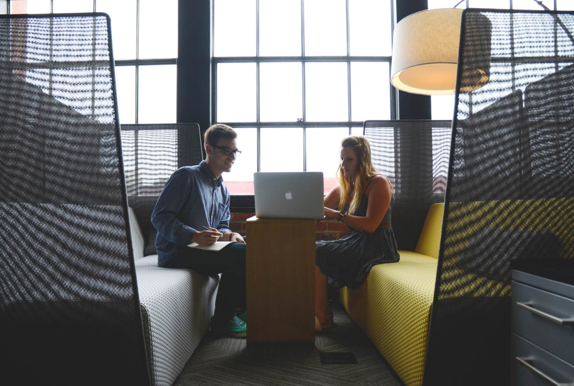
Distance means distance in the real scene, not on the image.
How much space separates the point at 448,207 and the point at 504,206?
164 mm

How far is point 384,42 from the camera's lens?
3203 millimetres

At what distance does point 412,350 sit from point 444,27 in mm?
1480

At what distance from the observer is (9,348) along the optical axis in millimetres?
1182

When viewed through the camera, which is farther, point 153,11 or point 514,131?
point 153,11

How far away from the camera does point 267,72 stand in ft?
10.5

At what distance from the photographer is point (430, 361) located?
3.76 ft

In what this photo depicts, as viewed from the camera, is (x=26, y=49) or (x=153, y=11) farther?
(x=153, y=11)

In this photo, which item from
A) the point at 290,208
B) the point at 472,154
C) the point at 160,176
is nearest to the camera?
the point at 472,154

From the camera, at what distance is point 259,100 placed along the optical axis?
3186 mm

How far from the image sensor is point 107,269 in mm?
1159

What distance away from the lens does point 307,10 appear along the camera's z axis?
320cm

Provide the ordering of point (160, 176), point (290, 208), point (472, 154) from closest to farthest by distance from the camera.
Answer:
1. point (472, 154)
2. point (290, 208)
3. point (160, 176)

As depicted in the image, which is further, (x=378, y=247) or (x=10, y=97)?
(x=378, y=247)

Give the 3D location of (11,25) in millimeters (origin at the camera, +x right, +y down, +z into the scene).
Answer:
(-817, -497, 1125)

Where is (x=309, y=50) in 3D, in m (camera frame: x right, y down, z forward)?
(0.19, -1.20, 3.20)

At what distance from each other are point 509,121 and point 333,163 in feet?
6.90

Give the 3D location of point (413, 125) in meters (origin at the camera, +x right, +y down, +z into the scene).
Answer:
(0.92, -0.49, 2.74)

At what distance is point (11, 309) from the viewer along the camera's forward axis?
1.17m

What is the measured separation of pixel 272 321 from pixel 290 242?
0.42 meters

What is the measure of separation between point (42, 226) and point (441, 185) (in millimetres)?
2367

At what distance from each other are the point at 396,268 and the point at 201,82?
215 cm

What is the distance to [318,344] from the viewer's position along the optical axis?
6.63 ft
